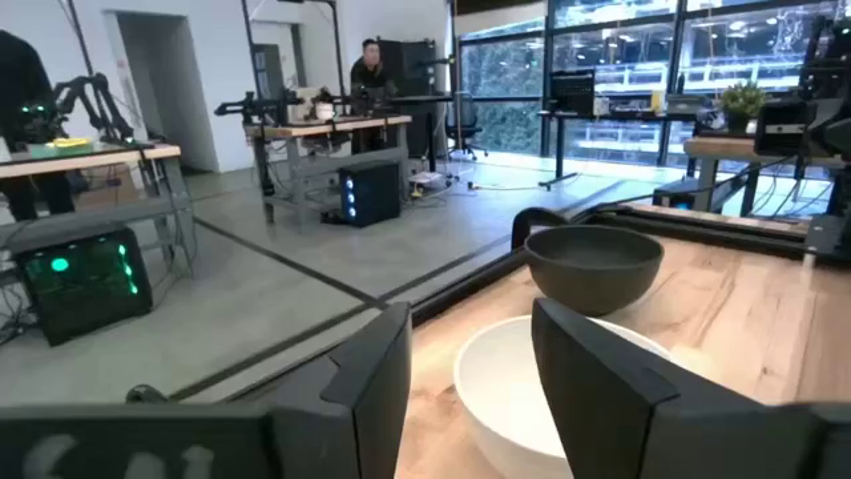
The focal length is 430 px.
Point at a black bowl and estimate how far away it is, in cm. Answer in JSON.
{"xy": [616, 257], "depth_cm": 54.5}
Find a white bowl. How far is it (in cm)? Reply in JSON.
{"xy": [497, 383], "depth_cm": 33.1}
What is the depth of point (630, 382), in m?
0.064
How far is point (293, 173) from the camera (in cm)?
339.5
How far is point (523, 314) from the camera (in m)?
0.498
